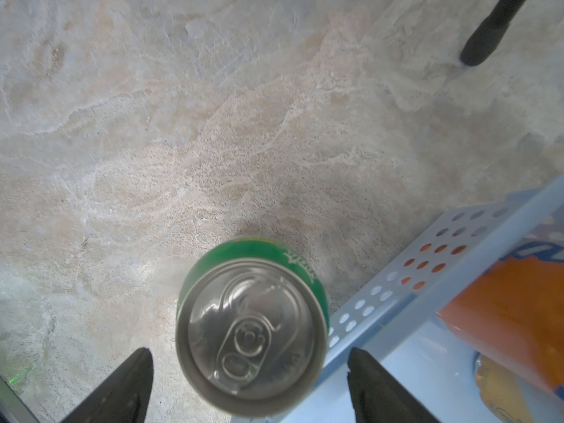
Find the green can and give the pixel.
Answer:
(251, 330)

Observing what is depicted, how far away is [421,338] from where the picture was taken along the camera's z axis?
0.204m

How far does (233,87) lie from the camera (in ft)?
0.656

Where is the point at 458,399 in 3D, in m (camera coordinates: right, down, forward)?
(0.140, 0.142, 0.207)

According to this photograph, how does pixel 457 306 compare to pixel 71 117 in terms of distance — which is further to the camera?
pixel 71 117

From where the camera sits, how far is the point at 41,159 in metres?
0.184

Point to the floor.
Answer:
(141,165)

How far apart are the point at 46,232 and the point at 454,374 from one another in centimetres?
36.3

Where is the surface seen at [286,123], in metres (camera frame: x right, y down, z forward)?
(0.001, -0.067, 0.203)

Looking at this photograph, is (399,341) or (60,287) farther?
(60,287)

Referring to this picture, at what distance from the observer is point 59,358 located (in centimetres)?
18.2

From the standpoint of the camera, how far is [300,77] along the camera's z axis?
204 mm

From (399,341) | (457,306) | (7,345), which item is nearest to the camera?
(399,341)

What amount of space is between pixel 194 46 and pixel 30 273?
23.6 cm

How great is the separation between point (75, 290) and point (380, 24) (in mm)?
332

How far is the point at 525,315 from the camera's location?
0.109 meters

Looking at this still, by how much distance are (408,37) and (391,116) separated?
60 mm

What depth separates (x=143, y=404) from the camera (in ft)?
0.247

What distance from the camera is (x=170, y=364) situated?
19.0 cm
